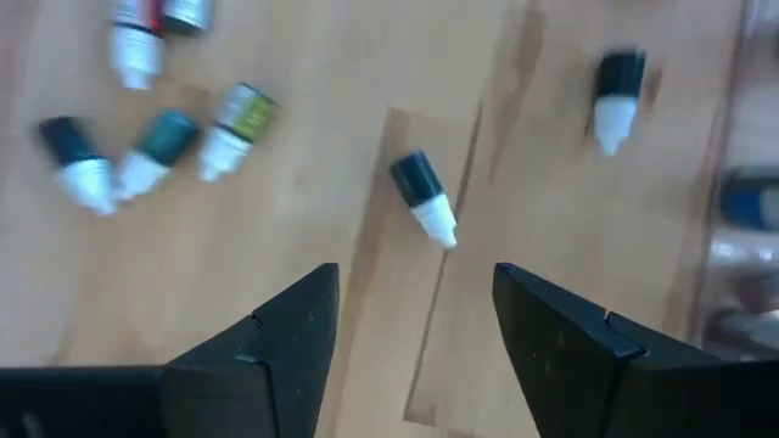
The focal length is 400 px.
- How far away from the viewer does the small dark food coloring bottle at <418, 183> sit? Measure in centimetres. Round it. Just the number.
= 18
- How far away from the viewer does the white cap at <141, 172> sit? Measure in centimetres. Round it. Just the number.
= 18
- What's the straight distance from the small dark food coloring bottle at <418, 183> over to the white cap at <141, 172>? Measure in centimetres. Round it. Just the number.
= 13
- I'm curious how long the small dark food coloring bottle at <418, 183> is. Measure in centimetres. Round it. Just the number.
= 5
